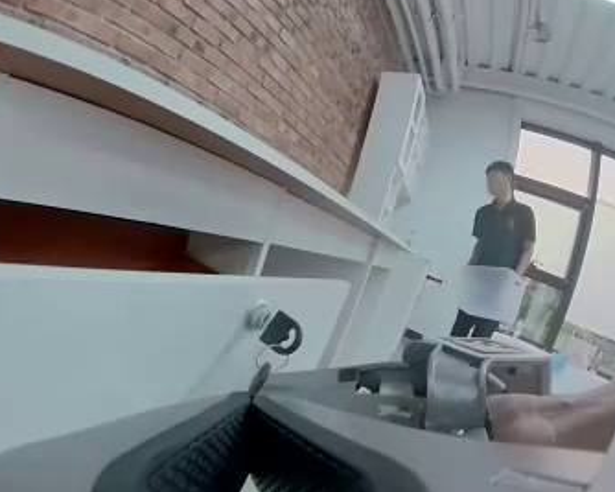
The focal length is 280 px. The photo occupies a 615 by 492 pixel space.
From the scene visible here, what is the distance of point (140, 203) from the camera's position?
0.665ft

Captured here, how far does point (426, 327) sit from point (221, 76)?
2697 millimetres

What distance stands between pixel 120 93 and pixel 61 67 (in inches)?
1.44

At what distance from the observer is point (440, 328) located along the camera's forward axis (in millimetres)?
2608

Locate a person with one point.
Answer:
(505, 234)

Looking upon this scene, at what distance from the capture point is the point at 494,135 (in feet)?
8.544

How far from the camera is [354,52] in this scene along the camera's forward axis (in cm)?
156.5

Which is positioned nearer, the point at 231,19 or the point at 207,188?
the point at 207,188

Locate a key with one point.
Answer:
(277,330)

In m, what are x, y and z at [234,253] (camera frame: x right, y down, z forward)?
(-0.104, 0.010, 0.387)

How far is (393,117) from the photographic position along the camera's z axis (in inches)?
70.24

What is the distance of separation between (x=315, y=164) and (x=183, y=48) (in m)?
0.959

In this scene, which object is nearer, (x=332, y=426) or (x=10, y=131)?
(x=332, y=426)

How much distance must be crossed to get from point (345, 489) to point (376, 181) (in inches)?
72.66

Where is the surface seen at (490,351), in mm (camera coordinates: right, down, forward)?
(110, 59, 149)

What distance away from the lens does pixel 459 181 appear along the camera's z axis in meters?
2.668

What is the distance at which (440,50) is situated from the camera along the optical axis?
2281mm

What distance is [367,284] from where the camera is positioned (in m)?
1.029

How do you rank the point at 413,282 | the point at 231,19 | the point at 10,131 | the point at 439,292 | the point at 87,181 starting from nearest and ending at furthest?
1. the point at 10,131
2. the point at 87,181
3. the point at 231,19
4. the point at 413,282
5. the point at 439,292
